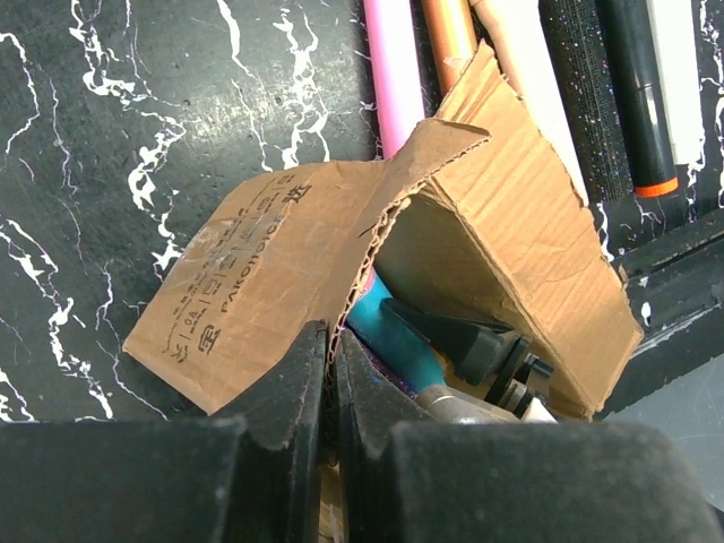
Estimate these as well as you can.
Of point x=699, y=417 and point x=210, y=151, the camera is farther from point x=699, y=417.
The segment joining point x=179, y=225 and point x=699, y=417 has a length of 559 mm.
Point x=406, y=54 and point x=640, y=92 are 205 mm apart.
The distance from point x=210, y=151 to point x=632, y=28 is 344 mm.
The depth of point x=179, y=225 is 343 mm.
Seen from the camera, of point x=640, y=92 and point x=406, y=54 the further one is point x=640, y=92.
